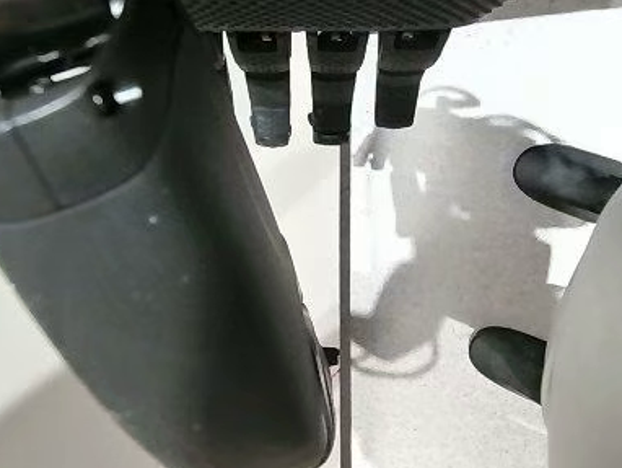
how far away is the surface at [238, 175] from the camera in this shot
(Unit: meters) Its depth is about 0.069 meters.
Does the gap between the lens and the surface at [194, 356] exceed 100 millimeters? Nope.
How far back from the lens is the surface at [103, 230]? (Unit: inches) Roughly 2.3 inches from the viewpoint.
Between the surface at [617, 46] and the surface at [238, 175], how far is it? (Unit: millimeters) 689 millimeters
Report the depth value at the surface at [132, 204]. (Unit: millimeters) I'd estimate 57 millimeters.
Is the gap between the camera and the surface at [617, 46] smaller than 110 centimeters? Yep.
